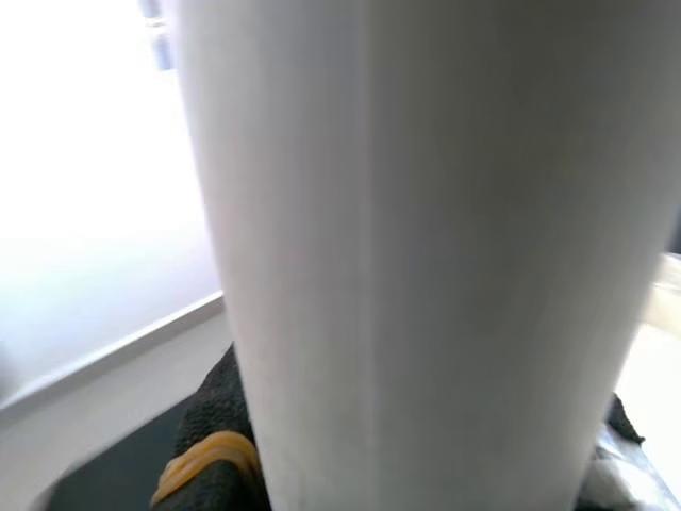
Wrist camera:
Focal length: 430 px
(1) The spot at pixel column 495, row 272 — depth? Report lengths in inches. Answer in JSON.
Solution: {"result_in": 1.7}
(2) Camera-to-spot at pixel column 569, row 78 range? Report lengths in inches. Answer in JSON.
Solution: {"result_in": 1.5}
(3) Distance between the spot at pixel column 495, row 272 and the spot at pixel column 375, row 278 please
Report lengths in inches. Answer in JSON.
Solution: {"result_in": 0.5}
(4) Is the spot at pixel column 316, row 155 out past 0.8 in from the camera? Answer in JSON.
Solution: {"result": true}
